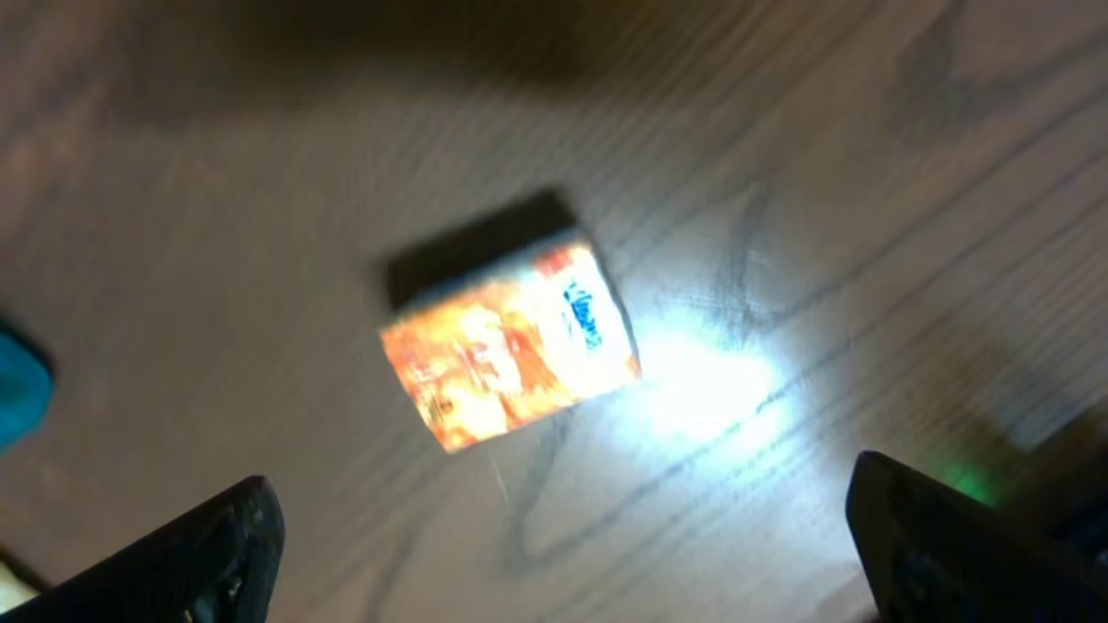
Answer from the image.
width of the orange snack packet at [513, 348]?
roughly 5.1 centimetres
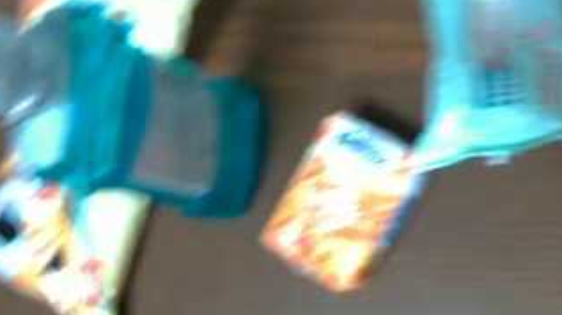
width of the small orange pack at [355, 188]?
roughly 5.7 centimetres
